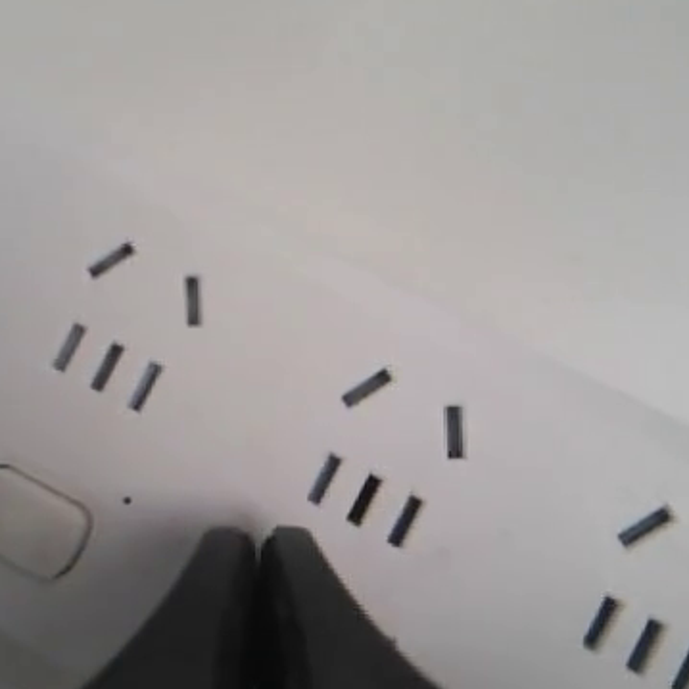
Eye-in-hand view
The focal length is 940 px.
In the camera picture, the jaws need to travel toward the strip by going up.
Relative to my fingers, the switch is on my left.
The forward distance from the fingertips along the tool axis to the switch is 2 cm.
The forward distance from the fingertips along the tool axis to the strip is 3 cm.
